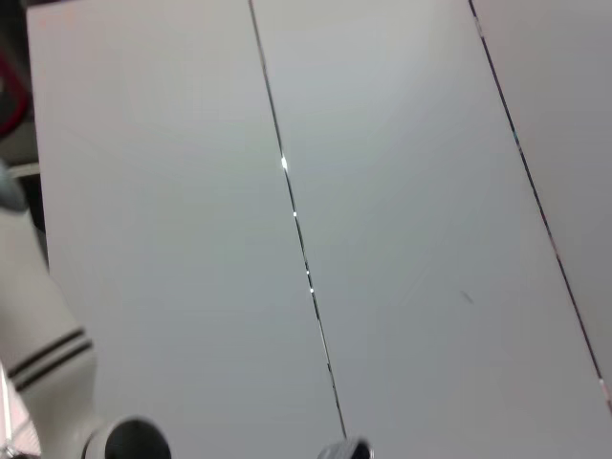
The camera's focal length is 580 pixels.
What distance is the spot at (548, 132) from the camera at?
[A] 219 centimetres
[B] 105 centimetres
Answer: B
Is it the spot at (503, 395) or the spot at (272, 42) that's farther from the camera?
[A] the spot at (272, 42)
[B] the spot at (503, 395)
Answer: A
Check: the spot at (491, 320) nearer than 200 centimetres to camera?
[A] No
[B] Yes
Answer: B
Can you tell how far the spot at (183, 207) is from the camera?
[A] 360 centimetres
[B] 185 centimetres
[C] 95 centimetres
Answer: C
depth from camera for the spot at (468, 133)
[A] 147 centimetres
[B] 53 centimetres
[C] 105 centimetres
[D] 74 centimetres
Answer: C
